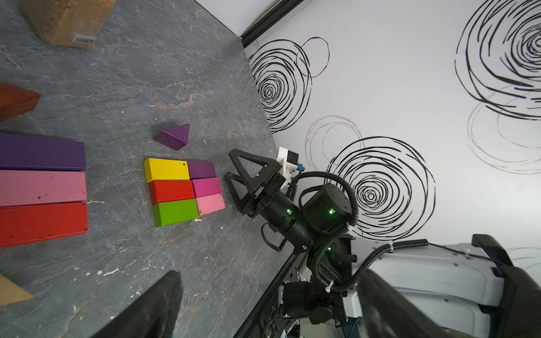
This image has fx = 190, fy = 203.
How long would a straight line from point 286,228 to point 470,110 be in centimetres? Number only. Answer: 57.7
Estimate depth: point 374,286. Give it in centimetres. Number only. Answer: 8.1
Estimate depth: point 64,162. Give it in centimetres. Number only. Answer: 18.8
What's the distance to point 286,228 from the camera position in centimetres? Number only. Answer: 32.9
